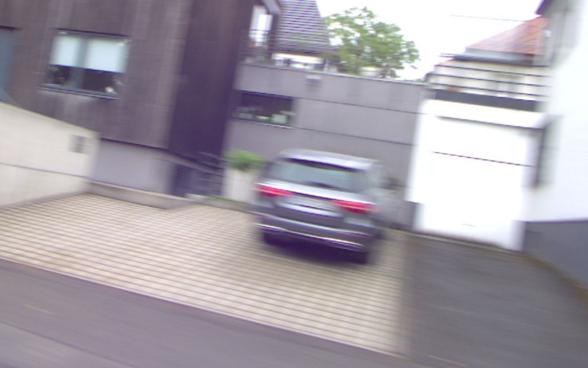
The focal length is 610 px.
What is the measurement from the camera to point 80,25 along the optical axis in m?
12.9

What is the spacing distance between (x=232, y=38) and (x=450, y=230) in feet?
24.1

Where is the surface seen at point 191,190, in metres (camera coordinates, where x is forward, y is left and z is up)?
(15.05, 2.59, -0.15)

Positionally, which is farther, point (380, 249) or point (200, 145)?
point (200, 145)

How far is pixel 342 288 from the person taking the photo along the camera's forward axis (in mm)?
7696

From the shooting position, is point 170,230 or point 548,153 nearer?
point 170,230

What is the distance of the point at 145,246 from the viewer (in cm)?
807

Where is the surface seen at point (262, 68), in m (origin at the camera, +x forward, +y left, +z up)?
(17.04, 0.90, 3.11)

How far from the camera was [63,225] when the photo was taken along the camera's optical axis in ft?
27.7

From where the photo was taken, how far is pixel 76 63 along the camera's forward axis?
1311 centimetres

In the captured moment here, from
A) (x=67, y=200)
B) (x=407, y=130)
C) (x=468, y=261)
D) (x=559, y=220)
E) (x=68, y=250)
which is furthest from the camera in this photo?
(x=407, y=130)

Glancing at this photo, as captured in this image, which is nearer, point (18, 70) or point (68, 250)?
point (68, 250)

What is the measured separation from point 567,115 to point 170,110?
810 centimetres

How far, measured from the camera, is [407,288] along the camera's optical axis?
8.42 meters

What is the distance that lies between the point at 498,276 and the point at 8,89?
35.1 feet

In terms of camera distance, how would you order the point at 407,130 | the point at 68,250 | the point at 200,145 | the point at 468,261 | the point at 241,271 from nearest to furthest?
the point at 68,250 < the point at 241,271 < the point at 468,261 < the point at 200,145 < the point at 407,130

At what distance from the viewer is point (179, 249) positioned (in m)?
8.25

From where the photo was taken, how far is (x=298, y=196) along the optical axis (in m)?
8.47

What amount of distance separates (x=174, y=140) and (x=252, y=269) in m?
5.94

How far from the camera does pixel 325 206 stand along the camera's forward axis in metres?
8.40

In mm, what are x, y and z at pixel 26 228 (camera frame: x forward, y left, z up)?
(7907, 3641, -600)

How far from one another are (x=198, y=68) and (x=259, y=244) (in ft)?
19.4

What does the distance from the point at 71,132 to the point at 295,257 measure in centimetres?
464
